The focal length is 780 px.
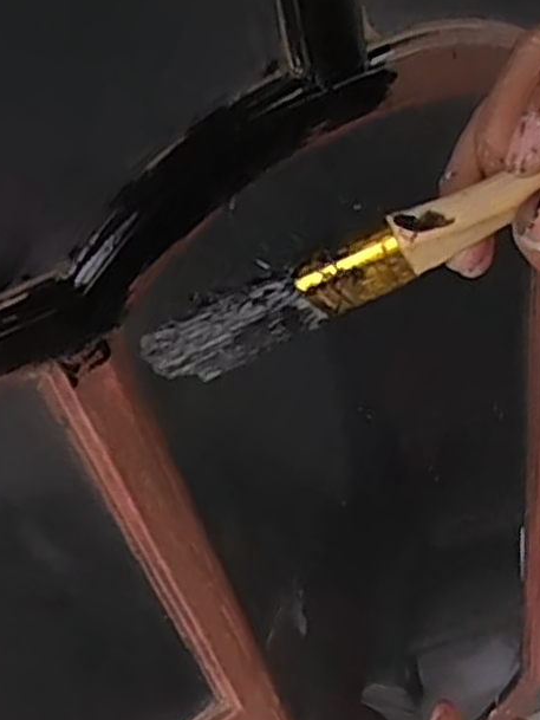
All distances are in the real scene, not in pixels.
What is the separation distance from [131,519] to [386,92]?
217 millimetres

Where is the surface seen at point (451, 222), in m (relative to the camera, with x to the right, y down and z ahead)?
(0.045, -0.034, 0.188)

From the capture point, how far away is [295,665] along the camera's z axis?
1.433m

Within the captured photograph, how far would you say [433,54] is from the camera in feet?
1.045

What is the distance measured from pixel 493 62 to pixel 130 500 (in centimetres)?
24.8

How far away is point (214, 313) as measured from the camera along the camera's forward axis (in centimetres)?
19.8

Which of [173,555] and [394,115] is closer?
[394,115]

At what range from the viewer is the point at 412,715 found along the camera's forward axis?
1575 mm

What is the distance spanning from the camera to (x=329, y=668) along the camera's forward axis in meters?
1.473

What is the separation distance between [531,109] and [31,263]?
185 millimetres

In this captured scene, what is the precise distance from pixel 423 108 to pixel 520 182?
0.157m

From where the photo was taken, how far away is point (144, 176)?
293 millimetres

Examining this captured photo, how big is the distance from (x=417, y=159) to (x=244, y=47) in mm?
98

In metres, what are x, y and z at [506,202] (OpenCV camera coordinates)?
(0.058, -0.038, 0.186)

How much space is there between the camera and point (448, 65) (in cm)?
32.2

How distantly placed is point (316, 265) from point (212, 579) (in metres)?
0.267

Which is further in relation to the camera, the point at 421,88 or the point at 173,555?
the point at 173,555

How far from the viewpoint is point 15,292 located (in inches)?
11.41

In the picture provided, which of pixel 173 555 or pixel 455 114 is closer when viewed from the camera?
pixel 455 114

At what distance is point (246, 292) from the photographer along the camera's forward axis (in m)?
0.196

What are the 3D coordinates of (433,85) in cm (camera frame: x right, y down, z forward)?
(6.8, -11.4, 32.1)
